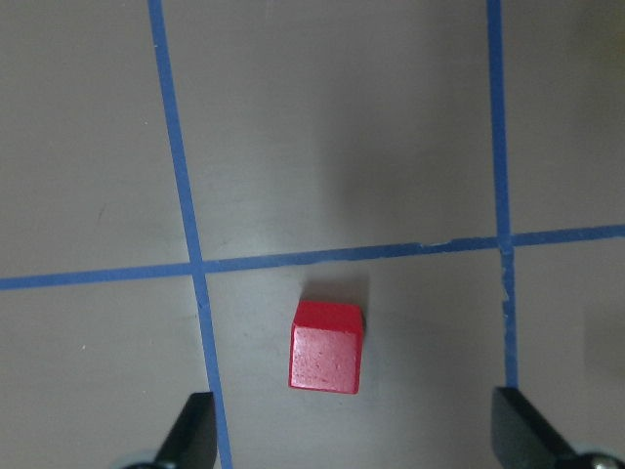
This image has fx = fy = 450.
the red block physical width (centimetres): 5
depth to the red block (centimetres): 31
